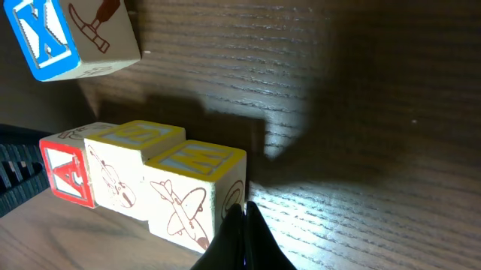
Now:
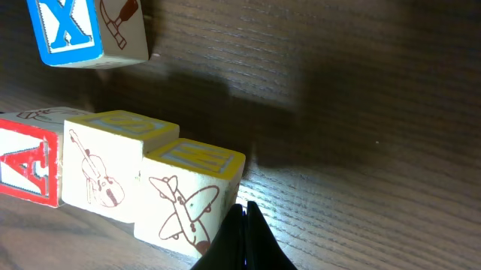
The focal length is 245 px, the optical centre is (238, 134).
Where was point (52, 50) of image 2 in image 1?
[40, 65]
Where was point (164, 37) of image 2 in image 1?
[152, 31]
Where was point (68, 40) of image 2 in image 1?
[50, 53]
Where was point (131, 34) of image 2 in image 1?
[115, 35]
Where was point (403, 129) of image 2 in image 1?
[451, 100]
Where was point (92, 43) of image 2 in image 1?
[69, 52]
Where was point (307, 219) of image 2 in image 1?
[334, 217]
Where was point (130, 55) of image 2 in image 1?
[116, 57]
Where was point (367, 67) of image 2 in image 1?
[390, 25]
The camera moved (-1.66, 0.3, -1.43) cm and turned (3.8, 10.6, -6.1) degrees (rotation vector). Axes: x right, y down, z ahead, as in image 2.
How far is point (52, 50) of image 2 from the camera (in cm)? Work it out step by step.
Same point in image 1: (40, 65)
Lens distortion: small
Without the rotation = (40, 65) rotated by (-3.8, -10.6, 6.1) degrees = (-33, 44)
Shift in x = -33 - 52 = -85 px
Pixels from centre = -33 - 238 = -271 px
Depth = (focal length * move right - pixels from centre * move ahead) / shift = (245 * (-1.66) - (-271) * (-1.43)) / (-85) = (-406.7 - 387.53) / (-85) = -794.23 / (-85) = 9.3 cm
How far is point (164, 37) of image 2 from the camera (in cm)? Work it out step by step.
Same point in image 1: (152, 31)
Lens distortion: small
Without the rotation = (152, 31) rotated by (-3.8, -10.6, 6.1) degrees = (112, 31)
Shift in x = 112 - 164 = -52 px
Pixels from centre = 112 - 238 = -126 px
Depth = (focal length * move right - pixels from centre * move ahead) / shift = (245 * (-1.66) - (-126) * (-1.43)) / (-52) = (-406.7 - 180.18) / (-52) = -586.88 / (-52) = 11.3 cm
